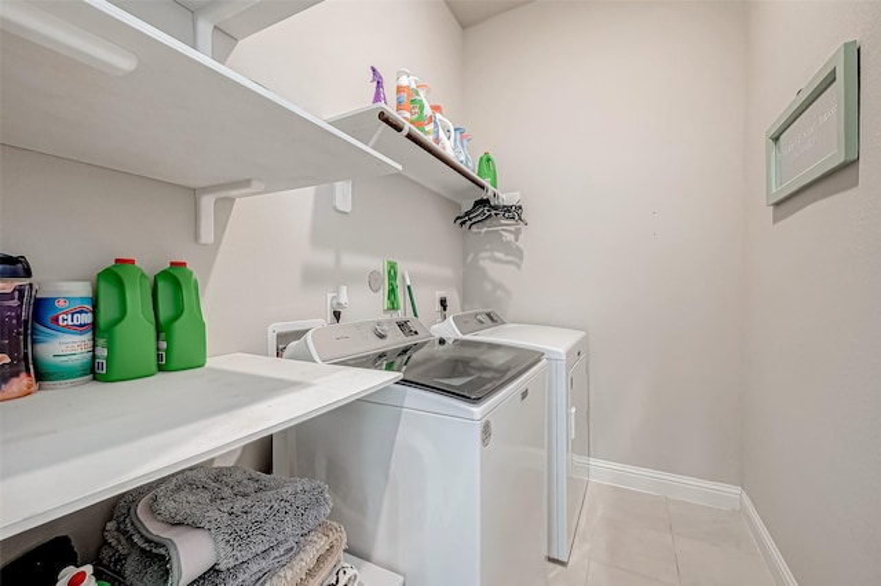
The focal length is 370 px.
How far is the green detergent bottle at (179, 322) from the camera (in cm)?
91.3
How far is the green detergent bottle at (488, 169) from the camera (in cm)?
246.3
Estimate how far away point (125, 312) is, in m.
0.80
